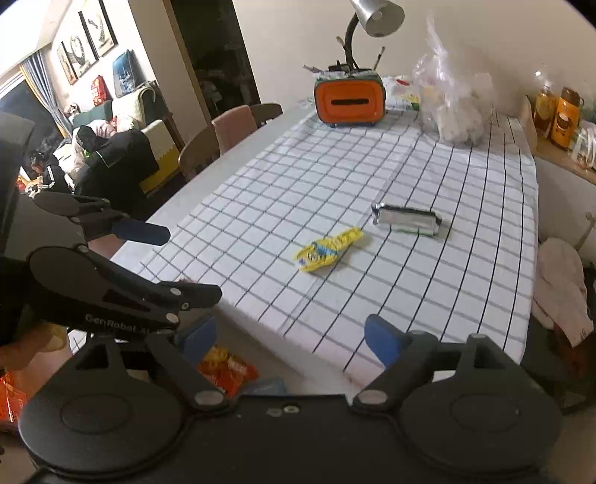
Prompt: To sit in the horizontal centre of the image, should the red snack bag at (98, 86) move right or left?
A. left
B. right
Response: B. right

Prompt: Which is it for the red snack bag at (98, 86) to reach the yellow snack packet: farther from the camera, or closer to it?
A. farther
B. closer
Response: B. closer

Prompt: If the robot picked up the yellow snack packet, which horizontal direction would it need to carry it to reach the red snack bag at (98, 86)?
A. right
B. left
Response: B. left

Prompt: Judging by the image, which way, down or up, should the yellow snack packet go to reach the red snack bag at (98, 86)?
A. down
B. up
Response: B. up

